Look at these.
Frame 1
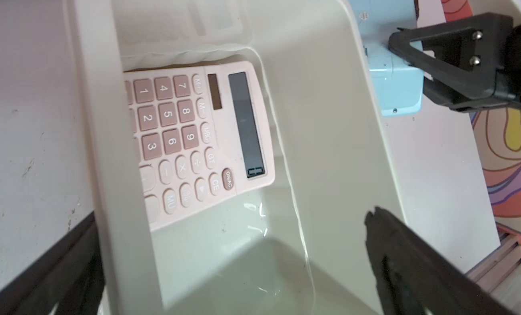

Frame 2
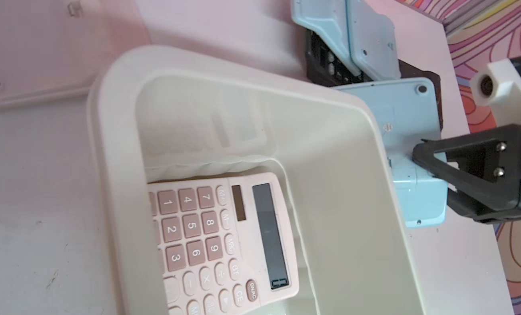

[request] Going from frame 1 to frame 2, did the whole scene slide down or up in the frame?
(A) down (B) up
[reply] (A)
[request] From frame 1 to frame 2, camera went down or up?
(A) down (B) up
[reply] (B)
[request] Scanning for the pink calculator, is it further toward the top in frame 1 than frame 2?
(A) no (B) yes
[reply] (B)
